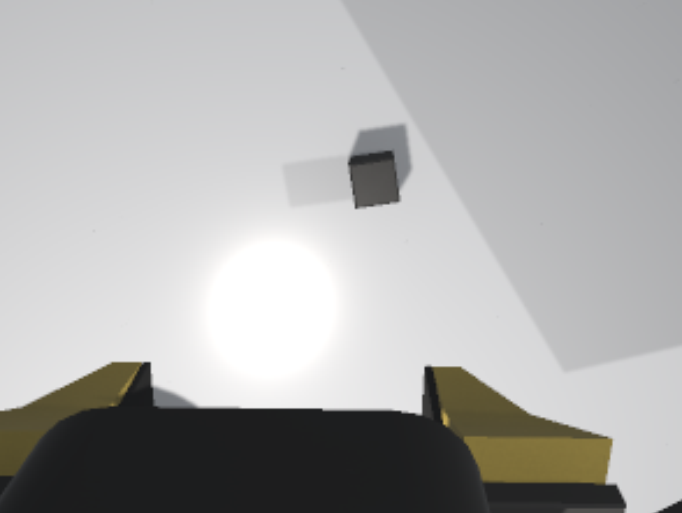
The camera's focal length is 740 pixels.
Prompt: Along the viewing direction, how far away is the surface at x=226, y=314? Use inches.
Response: Its depth is about 19 in.

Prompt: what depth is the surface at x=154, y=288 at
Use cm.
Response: I'd say 49 cm.

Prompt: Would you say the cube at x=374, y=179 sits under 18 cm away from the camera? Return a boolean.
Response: False

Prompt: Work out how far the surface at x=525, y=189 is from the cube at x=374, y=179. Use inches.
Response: Best guess: 4 in.

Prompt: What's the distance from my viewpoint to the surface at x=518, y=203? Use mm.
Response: Estimated at 465 mm.

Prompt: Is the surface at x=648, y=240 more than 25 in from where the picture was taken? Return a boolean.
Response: False

